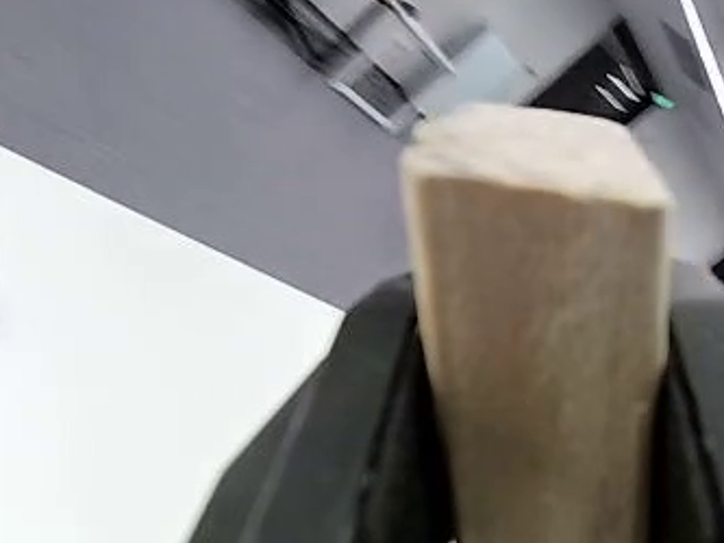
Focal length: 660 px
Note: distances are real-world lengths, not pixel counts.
| line length point (x=503, y=207) to point (x=516, y=396) | 2.0 centimetres. |
| direct distance point (x=529, y=163)–point (x=581, y=235) | 0.9 centimetres. |
| point (x=529, y=163) camera distance | 6.1 centimetres. |
